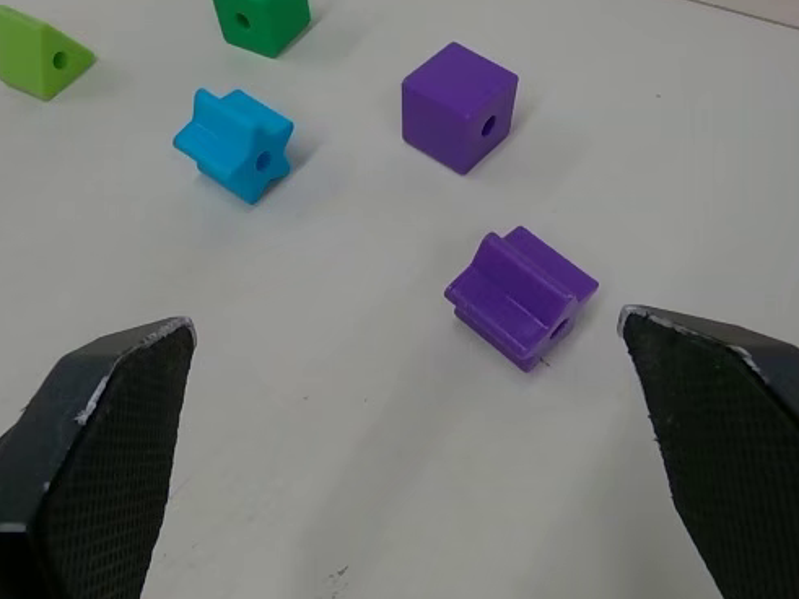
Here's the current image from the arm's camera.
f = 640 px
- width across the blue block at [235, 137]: 38 millimeters
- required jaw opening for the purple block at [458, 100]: 41 millimeters
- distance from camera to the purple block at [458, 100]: 206 millimeters
